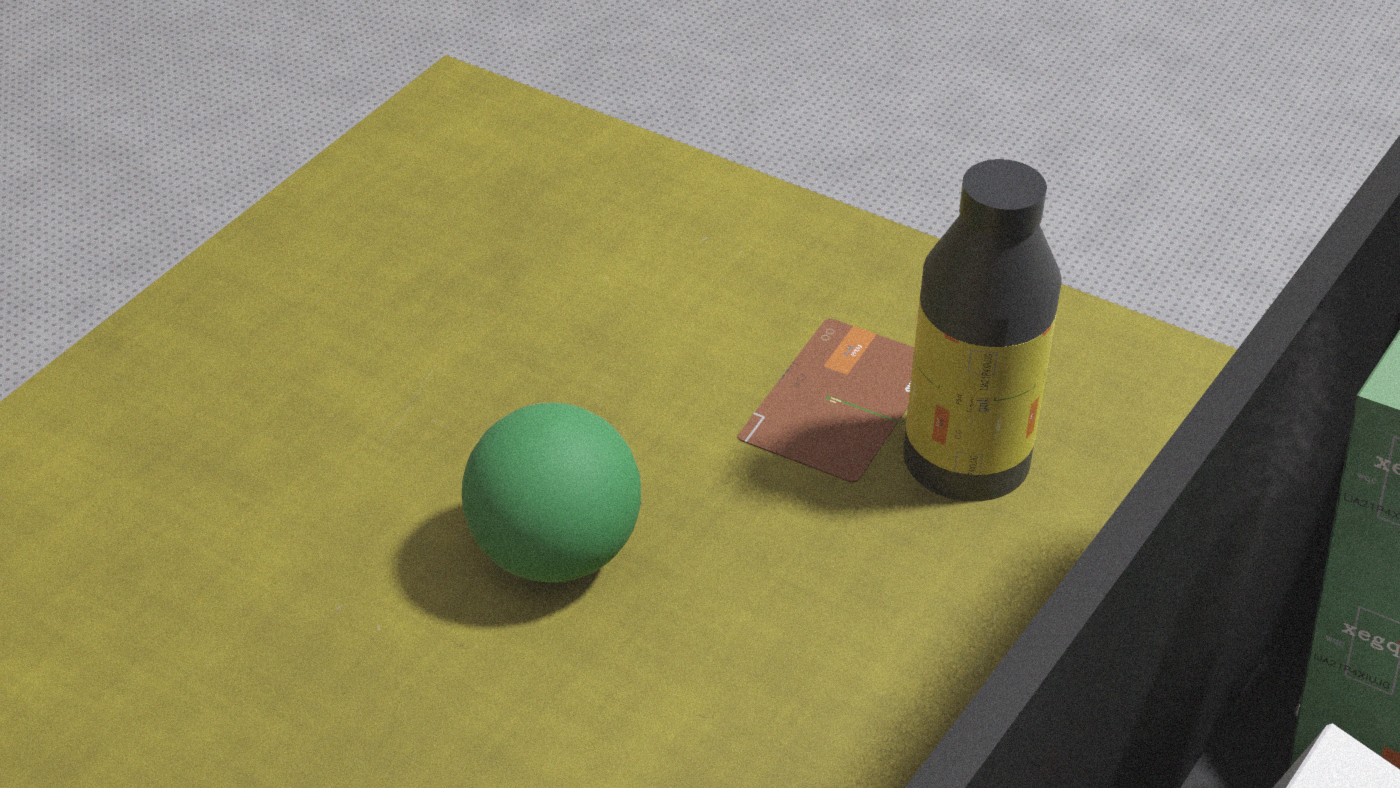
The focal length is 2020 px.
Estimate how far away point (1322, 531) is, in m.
0.73
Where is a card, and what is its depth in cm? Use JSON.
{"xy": [835, 401], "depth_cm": 83.7}
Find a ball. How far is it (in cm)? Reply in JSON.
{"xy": [551, 492], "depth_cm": 71.8}
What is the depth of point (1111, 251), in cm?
217.2
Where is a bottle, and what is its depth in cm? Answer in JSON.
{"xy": [983, 338], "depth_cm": 73.9}
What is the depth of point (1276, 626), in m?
0.73
